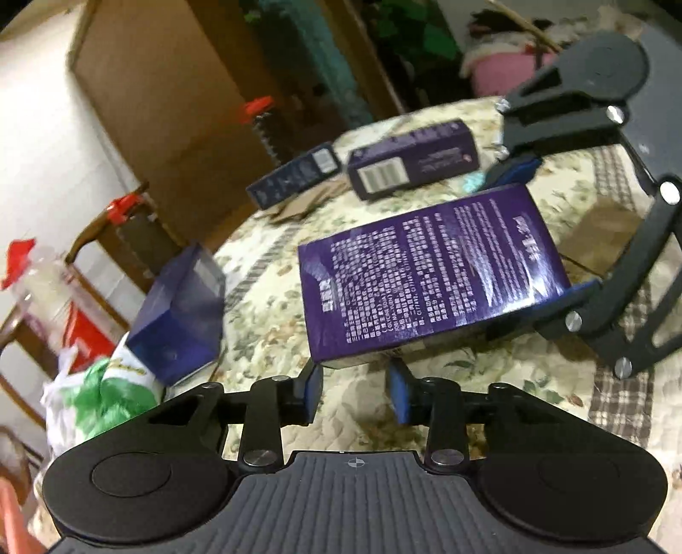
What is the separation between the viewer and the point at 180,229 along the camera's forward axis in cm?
129.4

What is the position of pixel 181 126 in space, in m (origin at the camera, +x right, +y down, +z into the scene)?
(-0.549, -0.513, 0.812)

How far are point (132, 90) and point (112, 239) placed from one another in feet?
1.789

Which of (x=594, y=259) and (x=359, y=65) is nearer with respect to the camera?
(x=594, y=259)

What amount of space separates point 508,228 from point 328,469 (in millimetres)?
115

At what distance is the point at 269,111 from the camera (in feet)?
1.690

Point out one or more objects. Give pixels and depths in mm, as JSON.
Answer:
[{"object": "purple box", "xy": [426, 273], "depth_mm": 129}]

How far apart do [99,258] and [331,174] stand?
1113 mm

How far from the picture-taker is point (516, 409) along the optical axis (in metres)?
0.080

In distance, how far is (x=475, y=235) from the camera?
127 mm

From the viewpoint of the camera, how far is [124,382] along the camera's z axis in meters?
0.200

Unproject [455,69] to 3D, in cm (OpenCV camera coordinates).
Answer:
(61.6, -133.6, 154.7)

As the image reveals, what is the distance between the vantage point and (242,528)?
1.43 inches

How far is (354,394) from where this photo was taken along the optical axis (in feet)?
0.546

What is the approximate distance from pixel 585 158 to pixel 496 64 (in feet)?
5.105

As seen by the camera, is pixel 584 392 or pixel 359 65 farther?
pixel 359 65

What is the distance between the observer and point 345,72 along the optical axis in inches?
41.30

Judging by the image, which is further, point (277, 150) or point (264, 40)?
point (264, 40)
